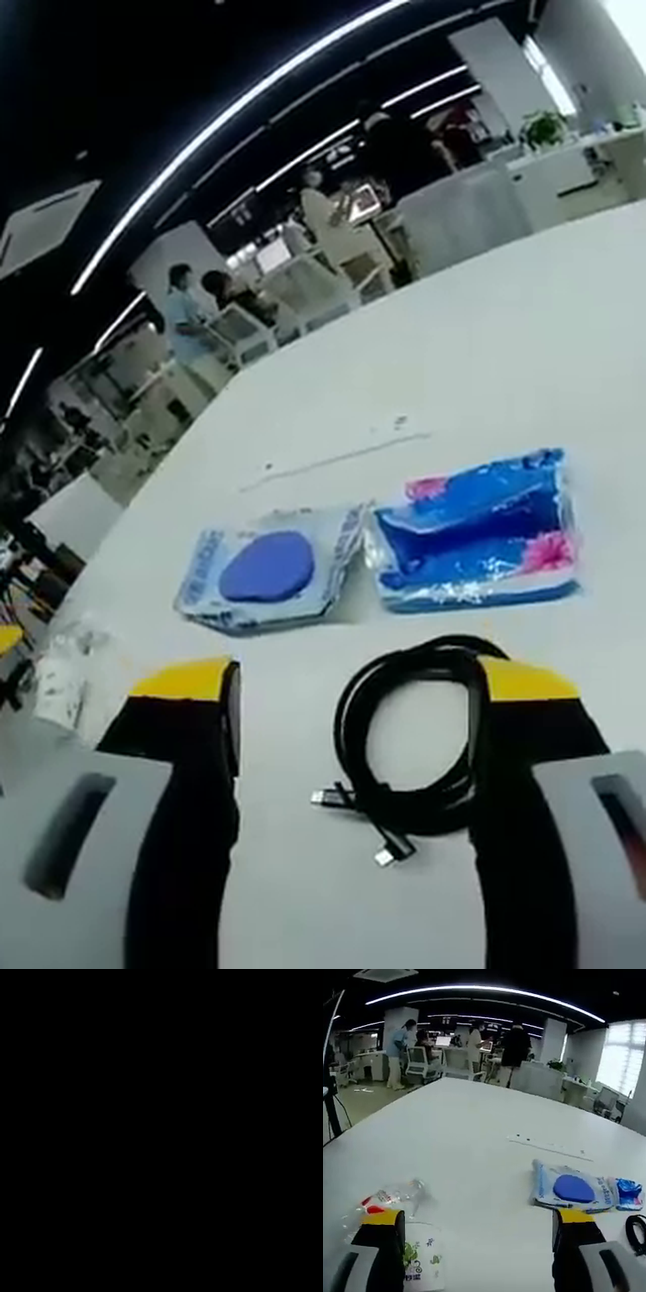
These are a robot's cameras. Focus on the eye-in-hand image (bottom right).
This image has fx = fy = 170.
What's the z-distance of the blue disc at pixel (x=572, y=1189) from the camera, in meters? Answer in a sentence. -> The distance from the camera to the blue disc at pixel (x=572, y=1189) is 0.299 m.
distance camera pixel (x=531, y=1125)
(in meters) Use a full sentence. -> The distance from the camera to pixel (x=531, y=1125) comes out to 0.569 m.
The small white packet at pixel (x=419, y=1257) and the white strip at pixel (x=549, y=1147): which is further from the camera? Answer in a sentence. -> Seen from the camera, of the small white packet at pixel (x=419, y=1257) and the white strip at pixel (x=549, y=1147) the further one is the white strip.
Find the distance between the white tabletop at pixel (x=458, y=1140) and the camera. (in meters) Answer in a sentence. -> From the lens, the white tabletop at pixel (x=458, y=1140) is about 0.413 m away.
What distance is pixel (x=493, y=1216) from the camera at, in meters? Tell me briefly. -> The range from the camera to pixel (x=493, y=1216) is 0.240 m.
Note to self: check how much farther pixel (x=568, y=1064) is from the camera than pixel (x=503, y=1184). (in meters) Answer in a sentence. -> Behind pixel (x=503, y=1184), at a greater camera distance, sits pixel (x=568, y=1064), by 5.119 m.
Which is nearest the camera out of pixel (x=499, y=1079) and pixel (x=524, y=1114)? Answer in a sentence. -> Of pixel (x=499, y=1079) and pixel (x=524, y=1114), the shallower in depth is pixel (x=524, y=1114).
